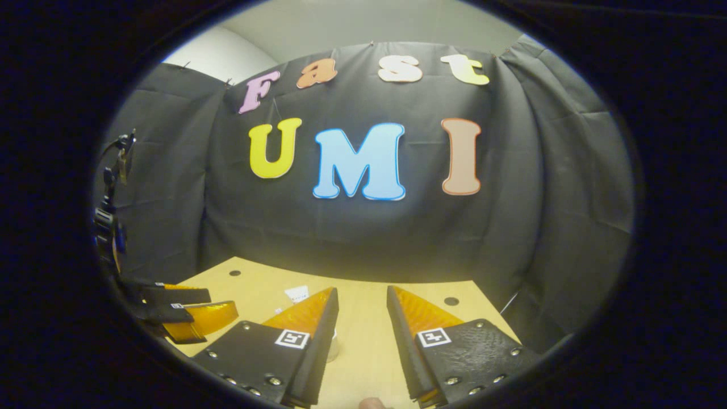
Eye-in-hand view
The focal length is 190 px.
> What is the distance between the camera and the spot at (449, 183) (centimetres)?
53.1 cm
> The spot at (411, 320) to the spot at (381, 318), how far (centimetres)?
43.7 cm
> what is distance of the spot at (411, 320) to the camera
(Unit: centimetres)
8.9 cm
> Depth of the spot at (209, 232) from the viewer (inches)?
32.1 in
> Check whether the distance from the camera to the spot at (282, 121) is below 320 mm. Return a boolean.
false
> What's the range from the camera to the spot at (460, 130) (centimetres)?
50.4 cm
